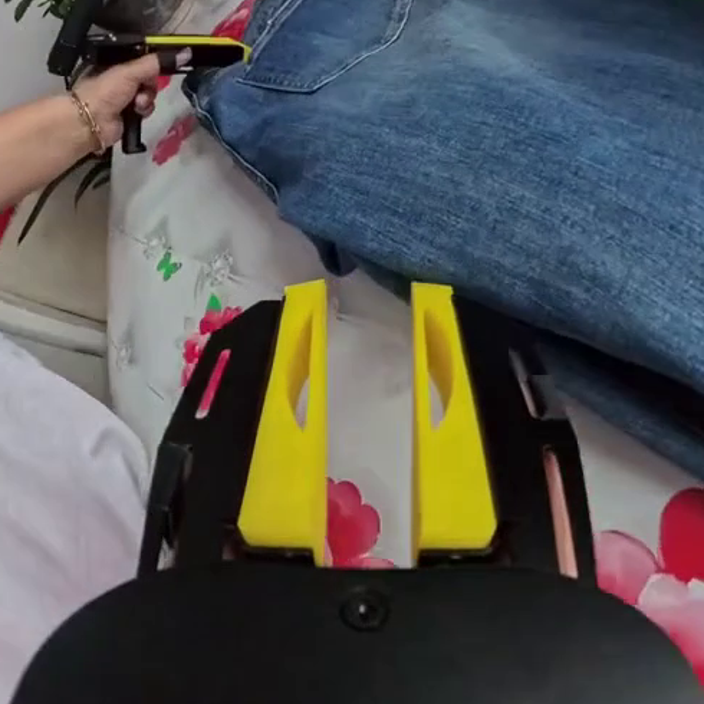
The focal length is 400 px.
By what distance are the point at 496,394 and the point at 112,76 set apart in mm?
407

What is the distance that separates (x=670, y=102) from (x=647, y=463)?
0.15 meters

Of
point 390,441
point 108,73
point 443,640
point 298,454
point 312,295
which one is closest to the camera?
point 443,640

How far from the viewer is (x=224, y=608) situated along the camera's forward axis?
4.9 centimetres

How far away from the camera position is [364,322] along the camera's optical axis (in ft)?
0.69

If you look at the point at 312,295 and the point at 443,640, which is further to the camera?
the point at 312,295

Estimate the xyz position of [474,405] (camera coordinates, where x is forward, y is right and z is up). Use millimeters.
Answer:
(81, 25, -11)

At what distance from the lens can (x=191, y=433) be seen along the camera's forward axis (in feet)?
0.26

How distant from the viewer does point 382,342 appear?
0.669ft

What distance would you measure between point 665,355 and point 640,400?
26 mm

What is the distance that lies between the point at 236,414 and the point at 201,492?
18 millimetres

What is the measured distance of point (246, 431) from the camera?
7.9cm

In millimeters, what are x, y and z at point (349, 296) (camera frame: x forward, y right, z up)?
(219, -1, 30)

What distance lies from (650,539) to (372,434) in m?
0.13

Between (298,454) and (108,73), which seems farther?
(108,73)

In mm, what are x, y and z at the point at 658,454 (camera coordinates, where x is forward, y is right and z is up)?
(127, 117, -43)

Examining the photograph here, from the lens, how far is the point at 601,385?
5.29 inches

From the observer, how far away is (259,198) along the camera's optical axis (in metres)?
0.28

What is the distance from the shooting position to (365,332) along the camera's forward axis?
0.21m

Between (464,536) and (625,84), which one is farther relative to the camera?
(625,84)

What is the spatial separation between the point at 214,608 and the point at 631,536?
15.2 centimetres

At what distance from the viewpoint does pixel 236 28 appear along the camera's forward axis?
0.42 metres

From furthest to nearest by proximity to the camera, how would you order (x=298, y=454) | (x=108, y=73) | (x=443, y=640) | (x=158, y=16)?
(x=158, y=16), (x=108, y=73), (x=298, y=454), (x=443, y=640)
